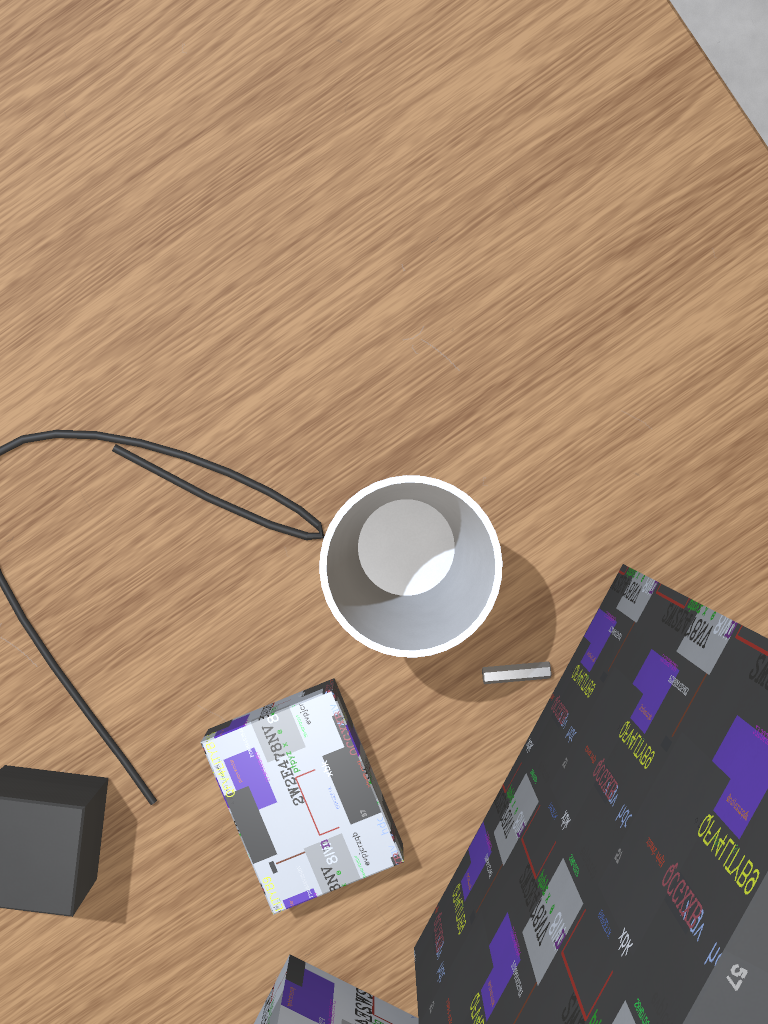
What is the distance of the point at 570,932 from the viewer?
16.83 inches

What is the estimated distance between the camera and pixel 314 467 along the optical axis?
623 millimetres

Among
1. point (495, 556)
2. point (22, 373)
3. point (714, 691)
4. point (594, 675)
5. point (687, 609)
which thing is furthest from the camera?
point (22, 373)

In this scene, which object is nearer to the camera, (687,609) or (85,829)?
(687,609)

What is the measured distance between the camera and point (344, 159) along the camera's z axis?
0.615m

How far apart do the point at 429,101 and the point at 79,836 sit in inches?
15.17

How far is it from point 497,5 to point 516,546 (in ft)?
0.861

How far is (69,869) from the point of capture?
1.908 feet

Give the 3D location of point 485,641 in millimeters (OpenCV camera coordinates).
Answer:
(50, 64, 629)

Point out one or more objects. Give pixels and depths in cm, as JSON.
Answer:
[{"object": "cup", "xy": [410, 566], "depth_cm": 62.2}, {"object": "box", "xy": [303, 796], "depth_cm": 60.3}]

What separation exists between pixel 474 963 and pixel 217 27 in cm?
44.5

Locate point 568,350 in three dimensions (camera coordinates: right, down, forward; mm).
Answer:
(91, -79, 620)

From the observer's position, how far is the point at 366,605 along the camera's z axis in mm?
576

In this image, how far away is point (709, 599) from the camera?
0.628 m

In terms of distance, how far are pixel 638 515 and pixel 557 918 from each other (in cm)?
23.6

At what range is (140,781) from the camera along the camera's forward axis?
628 millimetres

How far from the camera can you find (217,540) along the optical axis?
2.051 ft

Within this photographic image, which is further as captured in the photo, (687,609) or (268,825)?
(268,825)
